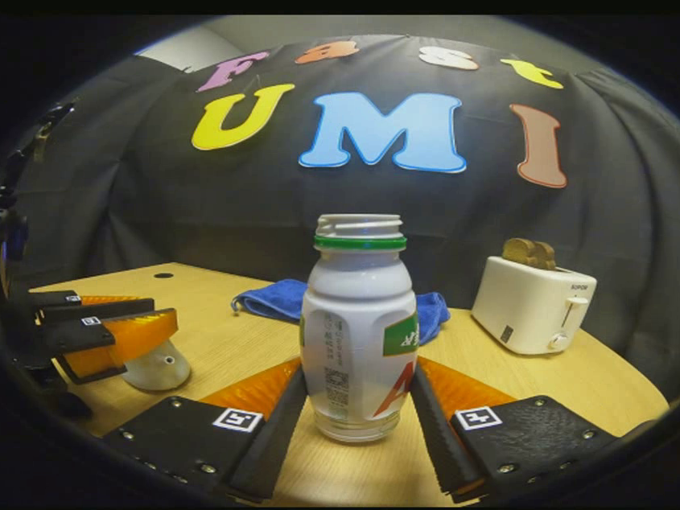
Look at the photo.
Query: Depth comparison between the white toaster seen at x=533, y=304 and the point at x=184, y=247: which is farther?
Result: The point at x=184, y=247
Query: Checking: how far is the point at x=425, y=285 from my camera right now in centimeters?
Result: 54.0 cm
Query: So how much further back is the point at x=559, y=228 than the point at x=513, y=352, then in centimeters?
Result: 14.0 cm
